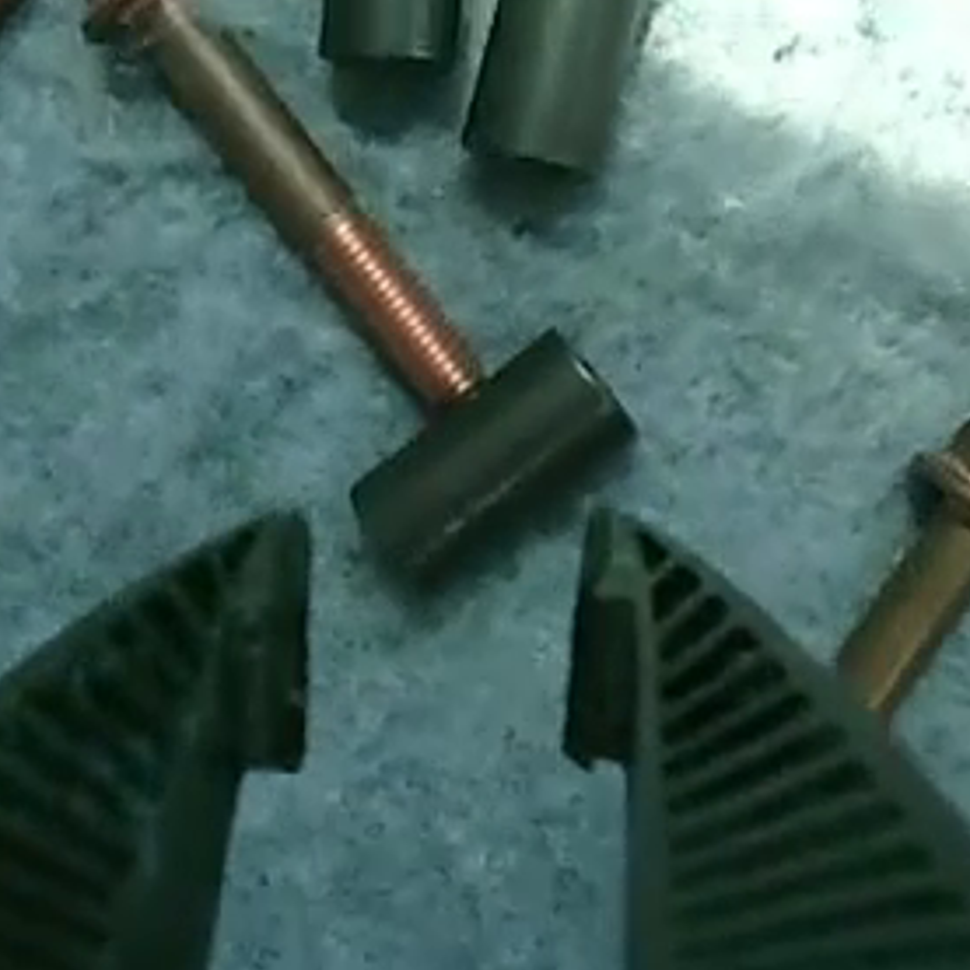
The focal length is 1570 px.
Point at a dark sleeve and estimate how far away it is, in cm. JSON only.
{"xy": [488, 453], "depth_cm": 19.4}
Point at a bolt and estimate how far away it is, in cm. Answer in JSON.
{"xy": [267, 152], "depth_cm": 20.2}
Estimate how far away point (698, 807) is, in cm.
9.4
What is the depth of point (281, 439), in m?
0.21
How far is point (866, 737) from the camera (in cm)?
10.1
